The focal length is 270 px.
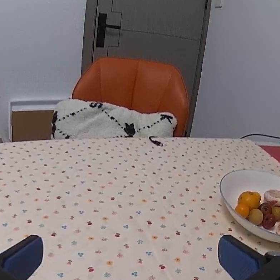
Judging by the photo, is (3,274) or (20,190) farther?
(20,190)

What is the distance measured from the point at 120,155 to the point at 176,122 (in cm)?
49.0

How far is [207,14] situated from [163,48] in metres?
0.451

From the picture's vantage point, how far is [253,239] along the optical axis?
367 mm

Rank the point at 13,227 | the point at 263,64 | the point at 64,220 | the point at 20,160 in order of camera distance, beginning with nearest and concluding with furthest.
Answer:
the point at 13,227
the point at 64,220
the point at 20,160
the point at 263,64

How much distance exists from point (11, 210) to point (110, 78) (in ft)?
2.709

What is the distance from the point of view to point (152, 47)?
5.956 ft

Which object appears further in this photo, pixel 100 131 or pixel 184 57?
pixel 184 57

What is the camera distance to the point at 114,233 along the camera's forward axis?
35.4cm

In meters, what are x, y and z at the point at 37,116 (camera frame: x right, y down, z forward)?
(-0.665, -0.169, 1.654)

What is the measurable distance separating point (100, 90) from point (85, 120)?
0.183 m

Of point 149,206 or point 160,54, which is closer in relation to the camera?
point 149,206

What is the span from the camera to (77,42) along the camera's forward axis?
166.5cm

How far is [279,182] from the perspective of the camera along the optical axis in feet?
1.591

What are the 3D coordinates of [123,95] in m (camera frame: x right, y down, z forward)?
(-0.069, -0.189, 1.122)

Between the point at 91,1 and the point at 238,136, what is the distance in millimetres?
1273

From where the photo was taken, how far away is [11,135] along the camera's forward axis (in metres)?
1.651

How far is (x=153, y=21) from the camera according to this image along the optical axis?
174.0cm

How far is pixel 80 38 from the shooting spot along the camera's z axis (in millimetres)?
1662

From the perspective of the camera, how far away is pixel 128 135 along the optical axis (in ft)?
3.314

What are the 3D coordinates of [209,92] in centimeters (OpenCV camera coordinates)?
(50.1, -34.9, 188.4)

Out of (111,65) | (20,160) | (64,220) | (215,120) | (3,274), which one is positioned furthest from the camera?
(215,120)

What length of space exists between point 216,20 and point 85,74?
46.00 inches
